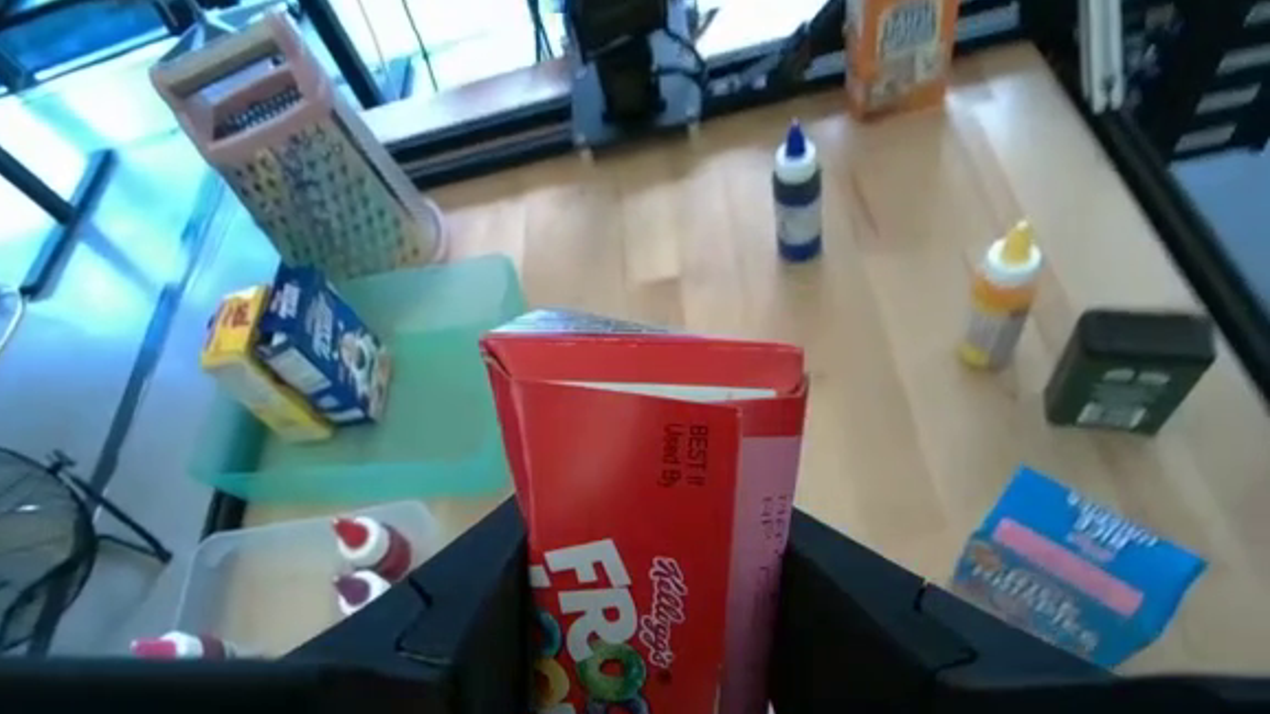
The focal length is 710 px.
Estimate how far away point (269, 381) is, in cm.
53.4
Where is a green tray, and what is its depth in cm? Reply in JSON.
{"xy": [414, 299], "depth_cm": 62.0}
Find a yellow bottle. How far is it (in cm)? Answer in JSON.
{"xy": [1003, 280], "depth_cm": 40.7}
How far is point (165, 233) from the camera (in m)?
2.49
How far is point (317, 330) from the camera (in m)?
0.53
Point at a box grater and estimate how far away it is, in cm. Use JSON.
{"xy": [335, 203], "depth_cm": 61.4}
